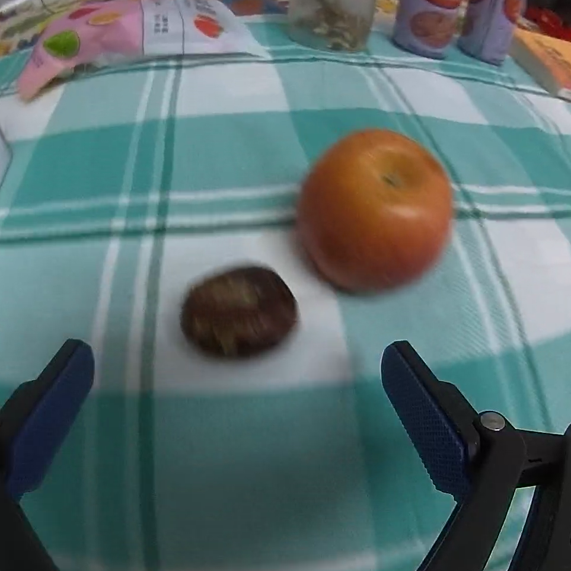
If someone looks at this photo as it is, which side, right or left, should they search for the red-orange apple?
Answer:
Right.
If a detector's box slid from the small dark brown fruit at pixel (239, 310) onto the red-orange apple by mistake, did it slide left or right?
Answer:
Right.
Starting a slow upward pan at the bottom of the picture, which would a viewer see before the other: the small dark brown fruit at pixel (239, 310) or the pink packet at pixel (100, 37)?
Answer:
The small dark brown fruit.
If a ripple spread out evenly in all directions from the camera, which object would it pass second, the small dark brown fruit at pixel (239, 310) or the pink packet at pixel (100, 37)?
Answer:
The pink packet.
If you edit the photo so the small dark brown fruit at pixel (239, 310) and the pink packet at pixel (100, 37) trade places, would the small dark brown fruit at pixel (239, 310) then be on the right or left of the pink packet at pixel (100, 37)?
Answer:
Left.
